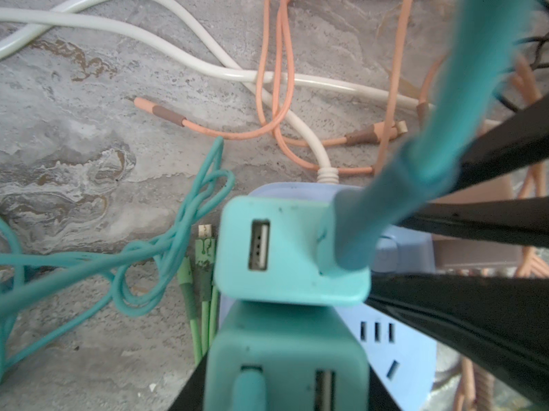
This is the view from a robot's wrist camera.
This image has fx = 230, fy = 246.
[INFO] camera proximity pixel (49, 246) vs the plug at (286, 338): The plug at (286, 338)
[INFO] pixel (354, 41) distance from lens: 6 in
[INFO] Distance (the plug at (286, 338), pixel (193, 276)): 4 in
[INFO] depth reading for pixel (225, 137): 6 in
